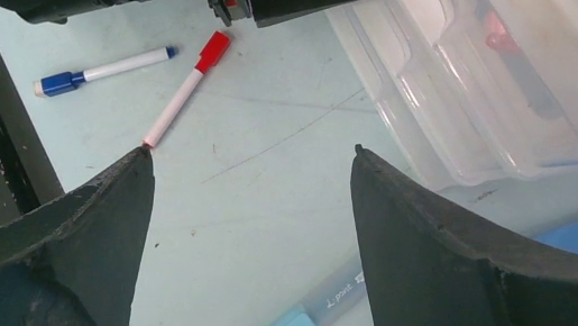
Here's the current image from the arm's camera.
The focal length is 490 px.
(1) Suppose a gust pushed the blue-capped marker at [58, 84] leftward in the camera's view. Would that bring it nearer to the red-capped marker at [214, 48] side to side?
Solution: No
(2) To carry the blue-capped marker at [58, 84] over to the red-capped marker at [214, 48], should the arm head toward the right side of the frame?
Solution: Yes
